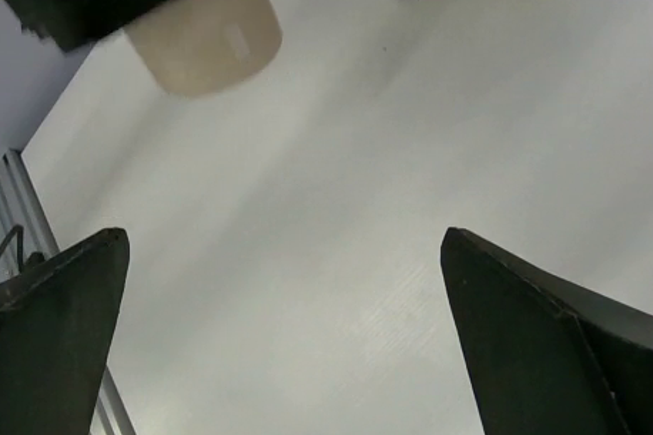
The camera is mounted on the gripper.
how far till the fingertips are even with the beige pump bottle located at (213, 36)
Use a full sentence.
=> For the fingertips to be even with the beige pump bottle located at (213, 36), the arm must advance 17.3 centimetres.
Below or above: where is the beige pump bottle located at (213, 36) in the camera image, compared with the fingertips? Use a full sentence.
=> The beige pump bottle located at (213, 36) appears above the fingertips in the camera image.
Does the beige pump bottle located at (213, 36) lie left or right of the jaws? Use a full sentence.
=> To center on the beige pump bottle located at (213, 36), the arm must translate left.
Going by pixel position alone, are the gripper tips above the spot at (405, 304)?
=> Yes.
